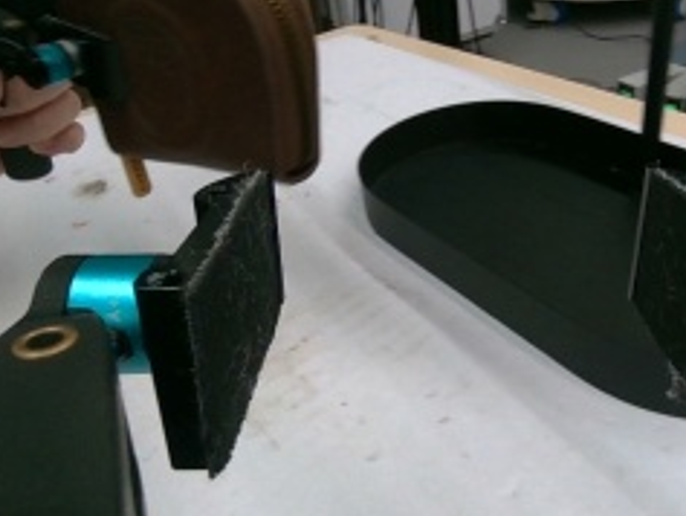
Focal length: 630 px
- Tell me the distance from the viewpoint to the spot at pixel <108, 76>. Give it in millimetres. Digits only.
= 247
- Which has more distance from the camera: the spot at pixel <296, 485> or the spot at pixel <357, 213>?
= spot at pixel <357, 213>
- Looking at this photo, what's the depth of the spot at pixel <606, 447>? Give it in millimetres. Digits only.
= 231
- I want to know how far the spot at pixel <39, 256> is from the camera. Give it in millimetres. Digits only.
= 426
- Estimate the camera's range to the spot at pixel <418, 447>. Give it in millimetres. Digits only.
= 248
